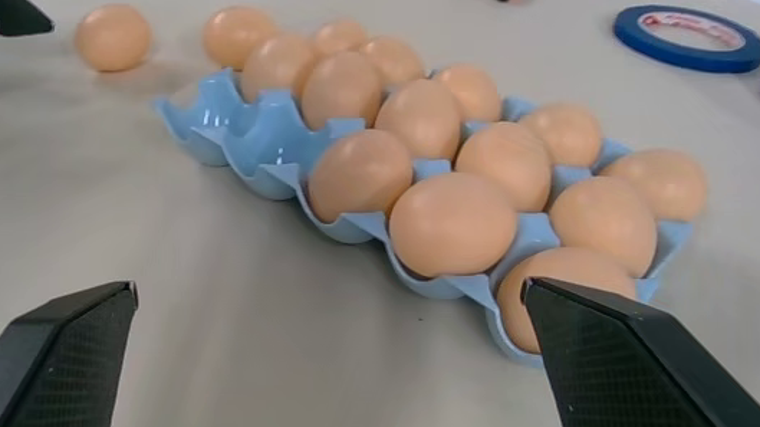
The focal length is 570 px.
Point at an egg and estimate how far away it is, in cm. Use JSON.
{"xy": [454, 220], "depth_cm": 20.7}
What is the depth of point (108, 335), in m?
0.09
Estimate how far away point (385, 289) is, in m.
0.24
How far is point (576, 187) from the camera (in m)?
0.23
